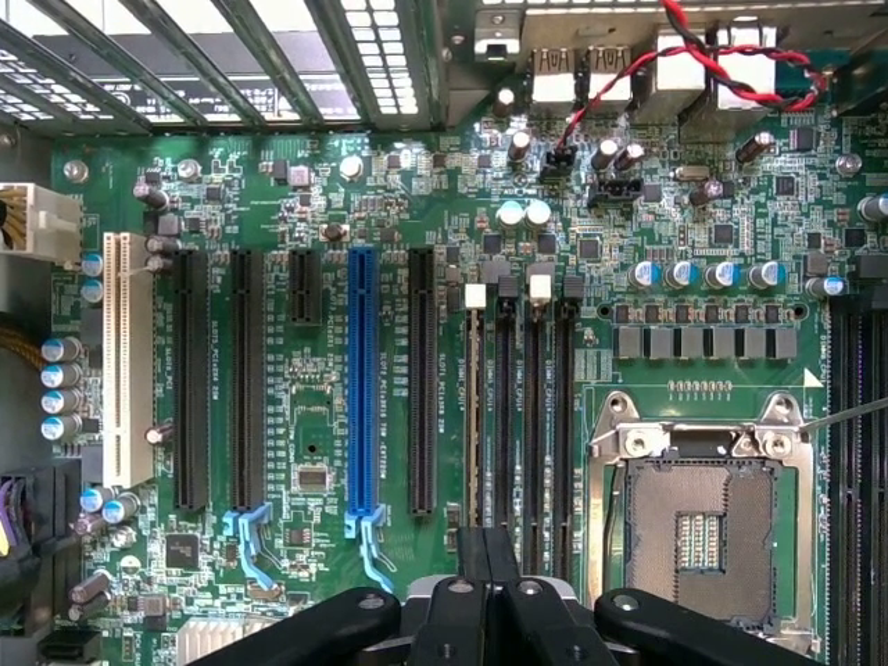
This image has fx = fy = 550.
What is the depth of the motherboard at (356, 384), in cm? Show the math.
Physical size ≈ 27.7 cm
Endpoints: (47, 386), (853, 381)
Size in the image = √((853 − 47)² + (386 − 381)²) = 806 px
Distance = focal length × physical size ÷ size in the image = 550 × 27.7 ÷ 806 = 18.9 cm
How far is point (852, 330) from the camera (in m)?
0.18
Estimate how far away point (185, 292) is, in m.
0.19
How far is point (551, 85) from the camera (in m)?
0.17
